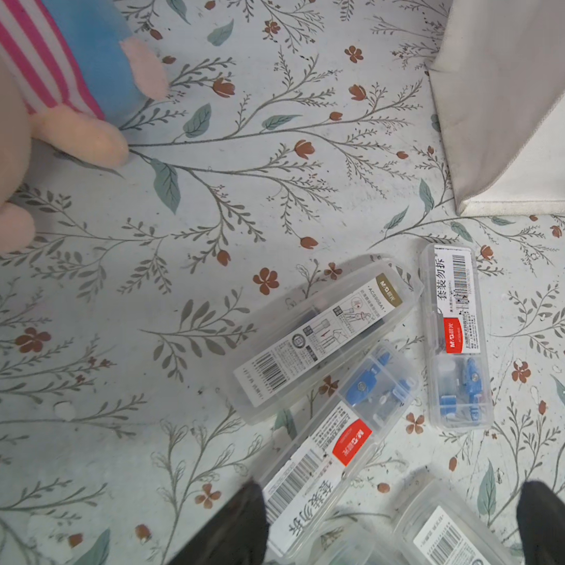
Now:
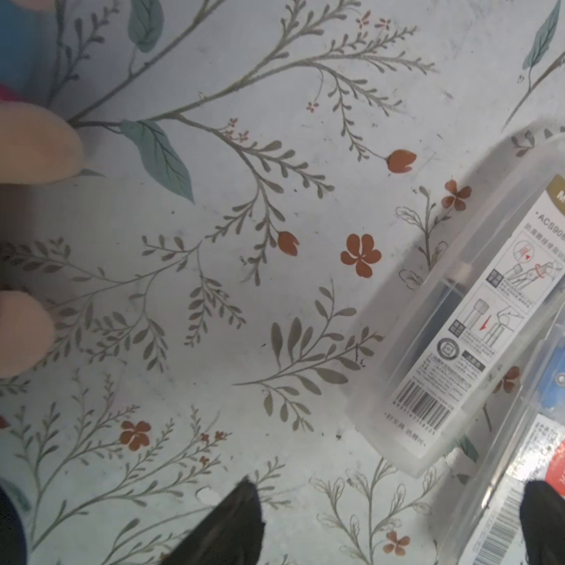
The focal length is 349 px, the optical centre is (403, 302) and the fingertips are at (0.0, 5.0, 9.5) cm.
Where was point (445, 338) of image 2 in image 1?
[299, 334]
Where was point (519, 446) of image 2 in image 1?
[324, 419]
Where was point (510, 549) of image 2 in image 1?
[295, 498]
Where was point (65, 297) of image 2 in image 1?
[45, 229]
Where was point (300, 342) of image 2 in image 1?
[203, 317]
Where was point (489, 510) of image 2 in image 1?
[289, 462]
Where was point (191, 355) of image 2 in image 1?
[117, 299]
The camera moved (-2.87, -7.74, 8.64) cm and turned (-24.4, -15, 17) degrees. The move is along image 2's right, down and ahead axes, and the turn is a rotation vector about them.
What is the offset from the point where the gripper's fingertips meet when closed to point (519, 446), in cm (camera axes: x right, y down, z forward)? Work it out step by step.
In image 1: (324, 419)
Lens distortion: small
Without the rotation = (324, 419) rotated by (24.4, 15, -17) degrees = (432, 270)
Parallax in y = 270 - 446 = -176 px
Pixels from centre = 270 - 302 = -32 px
Depth = (focal length * move down - pixels from centre * move ahead) / parallax = (349 * (-7.74) - (-32) * 8.64) / (-176) = (-2701.26 - (-276.48)) / (-176) = -2424.78 / (-176) = 13.8 cm
Right of the camera: about 4.6 cm
Down from the camera: about 5.3 cm
Offset = (right, down, depth) - fingertips = (4.6, 5.3, 13.8) - (0.0, 5.0, 9.5) = (4.6, 0.3, 4.3) cm
If I closed now, would that point be between the fingertips? no
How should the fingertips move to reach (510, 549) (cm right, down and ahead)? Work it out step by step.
In image 1: (295, 498)
Lens distortion: small
Without the rotation = (295, 498) rotated by (24.4, 15, -17) degrees = (429, 337)
Parallax in y = 337 - 549 = -212 px
Pixels from centre = 337 - 302 = 35 px
Depth = (focal length * move down - pixels from centre * move ahead) / parallax = (349 * (-7.74) - 35 * 8.64) / (-212) = (-2701.26 - 302.4) / (-212) = -3003.66 / (-212) = 14.2 cm
Right of the camera: about 4.4 cm
Down from the camera: about 9.5 cm
Offset = (right, down, depth) - fingertips = (4.4, 9.5, 14.2) - (0.0, 5.0, 9.5) = (4.4, 4.5, 4.7) cm
If I closed now, would that point be between the fingertips? no
